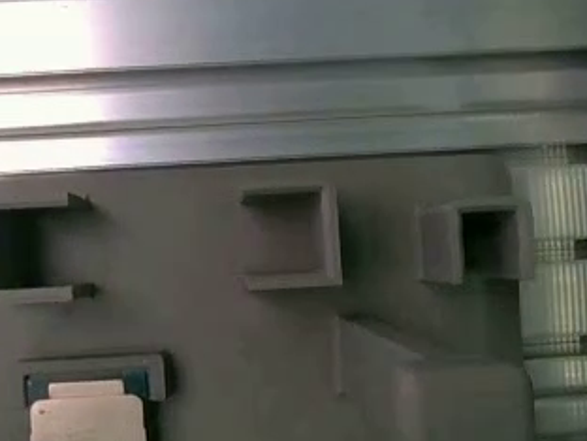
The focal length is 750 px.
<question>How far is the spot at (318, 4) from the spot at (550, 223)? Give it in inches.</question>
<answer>5.2 inches</answer>
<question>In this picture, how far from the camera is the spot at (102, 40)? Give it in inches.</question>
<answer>11.9 inches</answer>
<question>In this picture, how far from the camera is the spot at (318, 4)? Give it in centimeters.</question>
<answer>31.1 centimeters</answer>
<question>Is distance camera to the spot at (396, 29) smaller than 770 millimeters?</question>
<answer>yes</answer>
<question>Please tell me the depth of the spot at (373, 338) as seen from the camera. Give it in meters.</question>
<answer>0.236 meters</answer>
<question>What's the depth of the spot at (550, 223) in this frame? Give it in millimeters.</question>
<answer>318 millimeters</answer>
